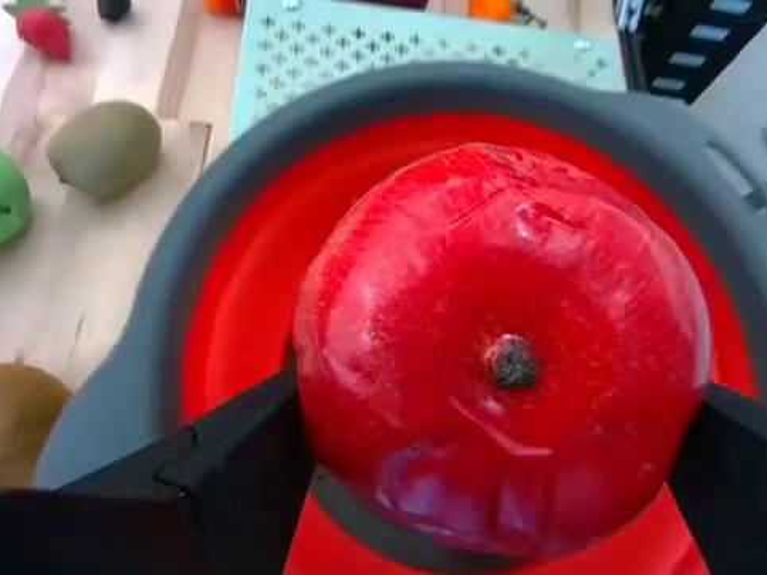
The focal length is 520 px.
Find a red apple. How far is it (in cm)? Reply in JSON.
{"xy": [500, 345], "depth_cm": 7.7}
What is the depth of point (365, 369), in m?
0.077
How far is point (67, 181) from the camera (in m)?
0.336
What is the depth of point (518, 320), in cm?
7.8
